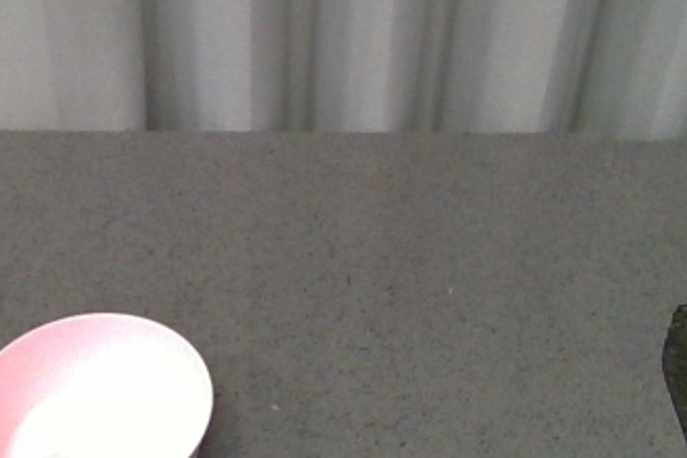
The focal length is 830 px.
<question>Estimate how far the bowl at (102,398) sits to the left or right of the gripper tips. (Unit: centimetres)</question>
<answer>Left by 8.7 centimetres.</answer>
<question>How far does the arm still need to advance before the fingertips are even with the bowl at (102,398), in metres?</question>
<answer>0.249 metres.</answer>
